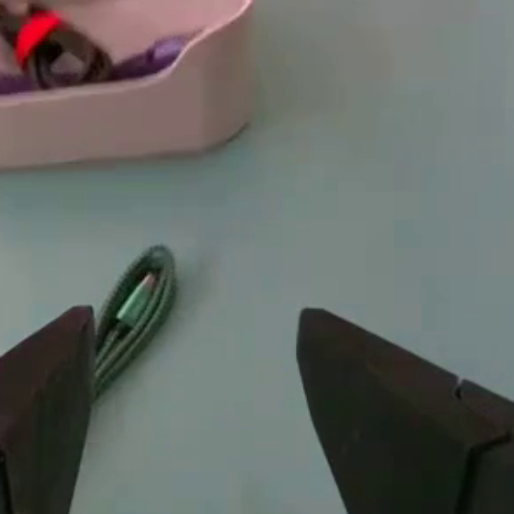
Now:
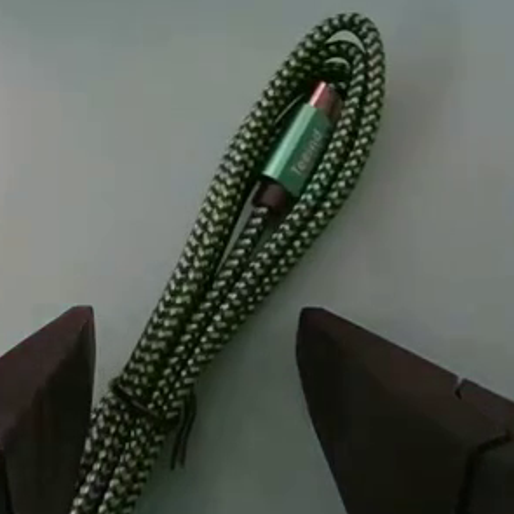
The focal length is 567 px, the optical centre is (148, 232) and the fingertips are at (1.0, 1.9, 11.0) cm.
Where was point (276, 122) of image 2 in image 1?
[125, 292]
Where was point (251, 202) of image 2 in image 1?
[108, 333]
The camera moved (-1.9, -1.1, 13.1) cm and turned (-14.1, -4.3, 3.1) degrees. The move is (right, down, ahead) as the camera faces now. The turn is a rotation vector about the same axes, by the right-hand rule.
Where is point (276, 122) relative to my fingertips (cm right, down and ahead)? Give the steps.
Match in image 1: (125, 292)
Lens distortion: small
Without the rotation = (125, 292) rotated by (14.1, 4.3, -3.1) degrees = (167, 152)
Parallax in x = 167 - 276 = -109 px
Pixels from centre = 167 - 148 = 19 px
Depth = (focal length * move right - pixels from centre * move ahead) / parallax = (567 * (-1.9) - 19 * 13.1) / (-109) = (-1077.3 - 248.9) / (-109) = -1326.2 / (-109) = 12.2 cm
Right of the camera = (x - centre x) * depth / focal length = (276 - 148) * 12.2 / 567 = 2.8 cm
Down from the camera = (y - centre y) * depth / focal length = (122 - 232) * 12.2 / 567 = -2.4 cm
From the fingertips = (right, down, depth) - fingertips = (2.8, -2.4, 12.2) - (1.0, 1.9, 11.0) = (1.8, -4.3, 1.2) cm
If I closed now, would that point be between the fingertips? no
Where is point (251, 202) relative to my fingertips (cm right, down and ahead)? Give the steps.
Match in image 1: (108, 333)
Lens distortion: small
Without the rotation = (108, 333) rotated by (14.1, 4.3, -3.1) degrees = (153, 193)
Parallax in x = 153 - 251 = -98 px
Pixels from centre = 153 - 148 = 5 px
Depth = (focal length * move right - pixels from centre * move ahead) / parallax = (567 * (-1.9) - 5 * 13.1) / (-98) = (-1077.3 - 65.5) / (-98) = -1142.8 / (-98) = 11.7 cm
Right of the camera = (x - centre x) * depth / focal length = (251 - 148) * 11.7 / 567 = 2.1 cm
Down from the camera = (y - centre y) * depth / focal length = (202 - 232) * 11.7 / 567 = -0.6 cm
From the fingertips = (right, down, depth) - fingertips = (2.1, -0.6, 11.7) - (1.0, 1.9, 11.0) = (1.1, -2.5, 0.7) cm
If I closed now, would that point be between the fingertips? no
